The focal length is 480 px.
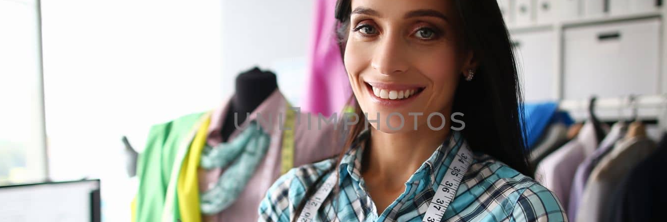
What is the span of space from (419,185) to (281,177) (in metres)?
0.23

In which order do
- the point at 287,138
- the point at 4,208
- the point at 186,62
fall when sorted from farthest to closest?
1. the point at 287,138
2. the point at 186,62
3. the point at 4,208

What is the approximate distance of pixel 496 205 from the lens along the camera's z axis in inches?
22.5

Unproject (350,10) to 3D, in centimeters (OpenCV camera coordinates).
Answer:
(2, -14, 68)

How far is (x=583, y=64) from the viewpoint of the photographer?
1.70 m

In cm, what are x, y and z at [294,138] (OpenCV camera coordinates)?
(-9, 6, 106)

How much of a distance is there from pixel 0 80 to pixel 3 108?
0.12 ft

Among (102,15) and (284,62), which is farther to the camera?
(284,62)

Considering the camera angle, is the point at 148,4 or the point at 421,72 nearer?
the point at 421,72

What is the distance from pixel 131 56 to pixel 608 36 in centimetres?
158

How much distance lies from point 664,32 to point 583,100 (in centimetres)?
49

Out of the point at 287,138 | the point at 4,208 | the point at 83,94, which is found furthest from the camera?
the point at 287,138

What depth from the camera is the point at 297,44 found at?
1.77 m

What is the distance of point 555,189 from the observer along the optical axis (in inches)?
49.2

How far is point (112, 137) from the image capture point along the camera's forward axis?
75 cm

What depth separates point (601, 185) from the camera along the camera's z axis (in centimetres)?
114

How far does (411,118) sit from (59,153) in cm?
47

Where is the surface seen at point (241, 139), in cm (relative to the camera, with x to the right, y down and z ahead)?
(-20, 6, 103)

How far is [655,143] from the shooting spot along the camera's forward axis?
1.22m

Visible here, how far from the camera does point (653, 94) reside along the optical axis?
5.25ft

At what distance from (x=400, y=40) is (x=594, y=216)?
0.85 m

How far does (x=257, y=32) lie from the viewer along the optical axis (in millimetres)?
1524
